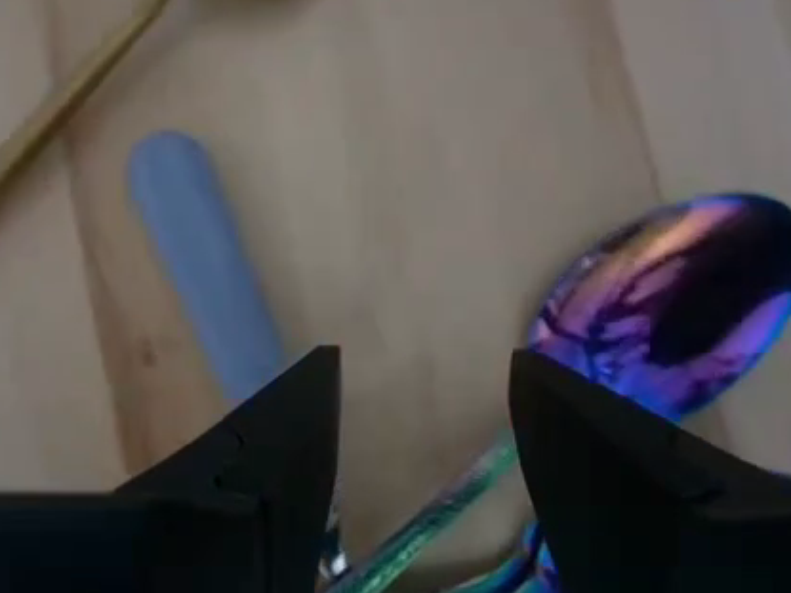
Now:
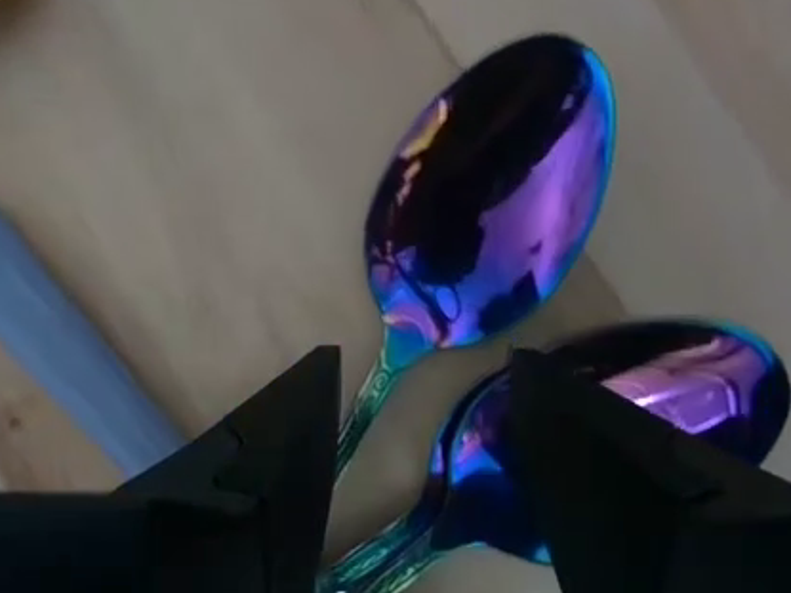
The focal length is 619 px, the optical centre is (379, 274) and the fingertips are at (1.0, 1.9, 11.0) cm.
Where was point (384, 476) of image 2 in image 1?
[478, 540]
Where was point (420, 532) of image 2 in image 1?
out of view
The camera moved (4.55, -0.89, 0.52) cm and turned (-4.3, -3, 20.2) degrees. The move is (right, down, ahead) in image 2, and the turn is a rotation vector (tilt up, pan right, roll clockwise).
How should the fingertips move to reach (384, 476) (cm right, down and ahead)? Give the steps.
In image 1: (478, 540)
Lens distortion: small
With the camera's turn undone = (478, 540) rotated by (4.3, 3, -20.2) degrees = (585, 436)
Parallax in x = 585 - 384 = 201 px
Pixels from centre = 585 - 379 = 206 px
Depth = (focal length · move right - pixels from centre · move ahead) / parallax = (619 · 4.55 - 206 · 0.52) / 201 = (2816.45 - 107.12) / 201 = 2709.33 / 201 = 13.5 cm
Right of the camera = (x - centre x) · depth / focal length = (384 - 379) · 13.5 / 619 = 0.1 cm
Down from the camera = (y - centre y) · depth / focal length = (476 - 274) · 13.5 / 619 = 4.4 cm
From the fingertips = (right, down, depth) - fingertips = (0.1, 4.4, 13.5) - (1.0, 1.9, 11.0) = (-0.9, 2.5, 2.5) cm
Between the fingers? no
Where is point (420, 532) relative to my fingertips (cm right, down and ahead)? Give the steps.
In image 1: out of view, so can't triangulate
Depth ≈ 12.9 cm
Right of the camera = (x - centre x) · depth / focal length = (420 - 379) · 12.9 / 619 = 0.9 cm
Down from the camera = (y - centre y) · depth / focal length = (532 - 274) · 12.9 / 619 = 5.4 cm
From the fingertips = (right, down, depth) - fingertips = (0.9, 5.4, 12.9) - (1.0, 1.9, 11.0) = (-0.1, 3.5, 1.9) cm
Between the fingers? no
